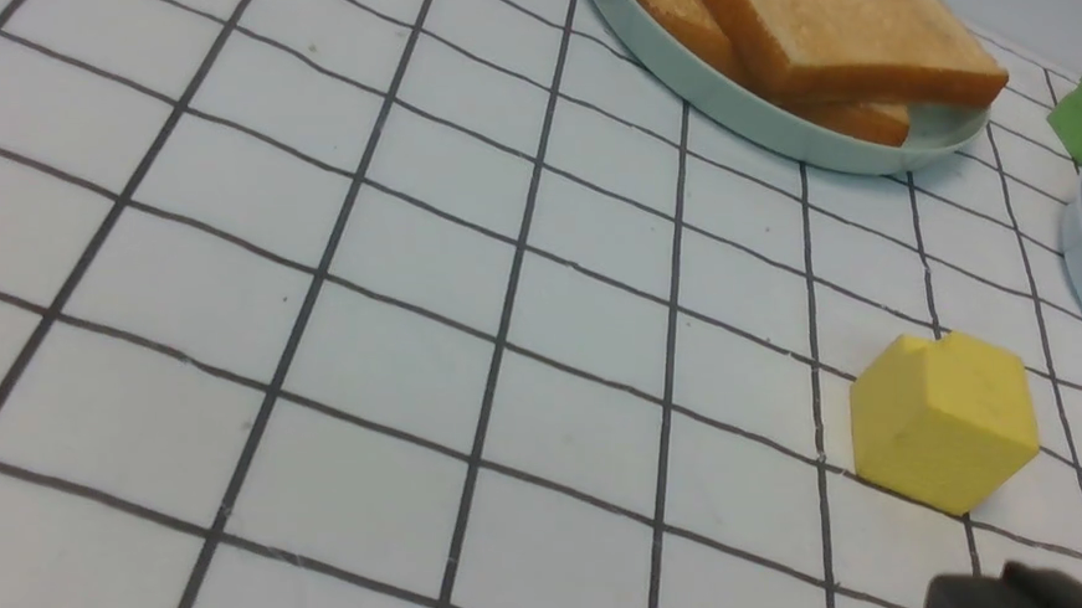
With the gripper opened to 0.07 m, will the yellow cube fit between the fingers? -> Yes.
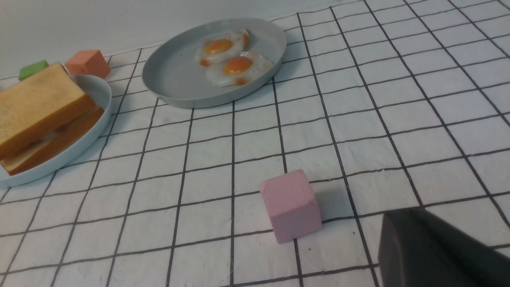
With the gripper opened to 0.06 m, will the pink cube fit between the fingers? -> Yes.
